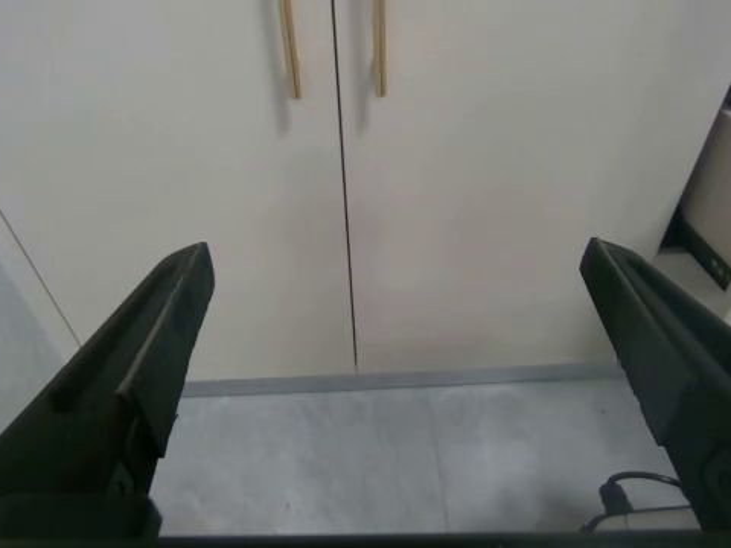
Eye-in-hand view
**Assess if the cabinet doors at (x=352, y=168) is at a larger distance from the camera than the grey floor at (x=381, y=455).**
no

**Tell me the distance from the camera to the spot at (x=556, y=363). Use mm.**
779 millimetres

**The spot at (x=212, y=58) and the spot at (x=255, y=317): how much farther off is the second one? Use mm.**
213 millimetres

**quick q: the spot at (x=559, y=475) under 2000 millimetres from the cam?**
yes

